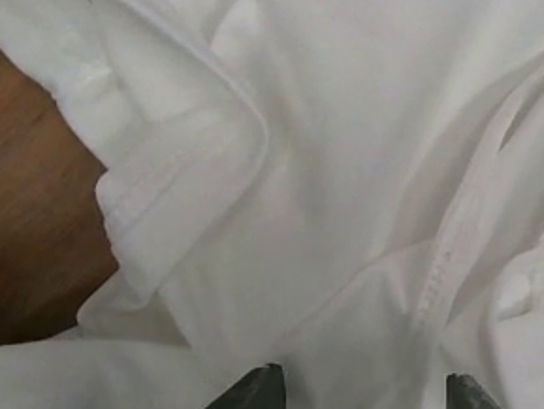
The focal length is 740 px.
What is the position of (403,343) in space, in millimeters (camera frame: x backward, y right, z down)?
(-159, 29, 31)

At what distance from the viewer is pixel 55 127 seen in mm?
178

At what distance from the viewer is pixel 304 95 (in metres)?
0.166

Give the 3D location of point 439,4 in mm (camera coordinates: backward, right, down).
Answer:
(-167, 38, -45)

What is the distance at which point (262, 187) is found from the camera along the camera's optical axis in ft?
0.535

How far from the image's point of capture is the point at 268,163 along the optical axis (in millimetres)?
163

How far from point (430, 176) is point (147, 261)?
0.065 meters

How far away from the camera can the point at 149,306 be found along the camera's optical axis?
16.4 cm

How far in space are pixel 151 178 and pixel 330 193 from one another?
3.8 cm

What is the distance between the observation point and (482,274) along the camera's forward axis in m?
0.163

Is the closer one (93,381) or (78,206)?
(93,381)

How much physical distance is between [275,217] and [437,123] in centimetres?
4.3

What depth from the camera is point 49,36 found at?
167 millimetres

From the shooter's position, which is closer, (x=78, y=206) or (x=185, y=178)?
(x=185, y=178)

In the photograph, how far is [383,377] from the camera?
160 mm

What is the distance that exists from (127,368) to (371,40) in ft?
0.290

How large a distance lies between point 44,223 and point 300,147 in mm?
63

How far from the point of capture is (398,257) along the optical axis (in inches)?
6.30

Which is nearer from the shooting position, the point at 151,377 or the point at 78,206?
the point at 151,377

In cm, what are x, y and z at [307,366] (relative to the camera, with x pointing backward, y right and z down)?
(-15.8, 0.8, 3.5)
